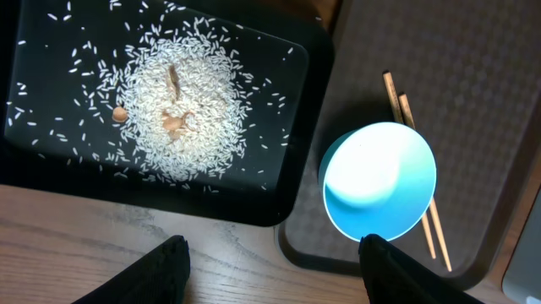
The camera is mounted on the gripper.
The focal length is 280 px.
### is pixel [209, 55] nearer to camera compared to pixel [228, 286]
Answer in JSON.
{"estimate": true}

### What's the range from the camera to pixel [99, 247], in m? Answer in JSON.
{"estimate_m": 0.271}

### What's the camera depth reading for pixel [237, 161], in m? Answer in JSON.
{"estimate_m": 0.280}

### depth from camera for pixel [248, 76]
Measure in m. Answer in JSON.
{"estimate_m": 0.267}

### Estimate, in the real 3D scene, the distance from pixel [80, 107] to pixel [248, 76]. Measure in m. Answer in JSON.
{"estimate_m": 0.154}

